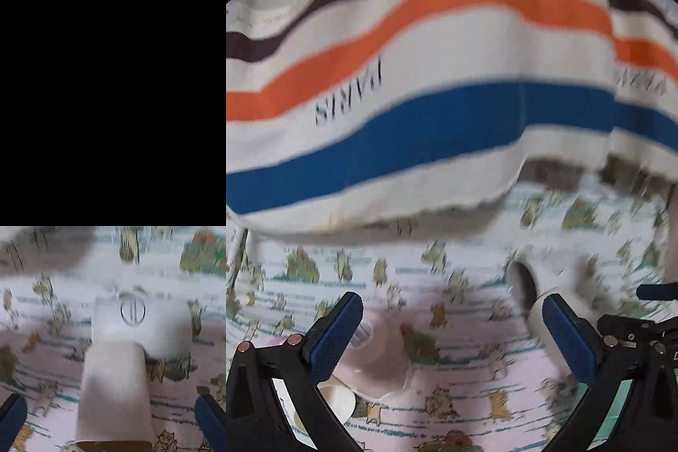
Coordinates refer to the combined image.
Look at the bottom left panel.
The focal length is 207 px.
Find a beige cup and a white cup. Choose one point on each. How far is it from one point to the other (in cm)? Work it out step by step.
Beige cup: pixel (115, 395), depth: about 17.5 cm
White cup: pixel (141, 324), depth: about 21.7 cm
Offset across the image: about 7.0 cm
Depth offset = 21.7 - 17.5 = 4.2 cm
Straight-line distance = sqrt(offset across the image^2 + depth offset^2) = sqrt(7.0^2 + 4.2^2) = 8.2 cm
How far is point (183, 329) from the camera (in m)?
0.214
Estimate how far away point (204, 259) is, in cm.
21.9
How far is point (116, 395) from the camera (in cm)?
17.5
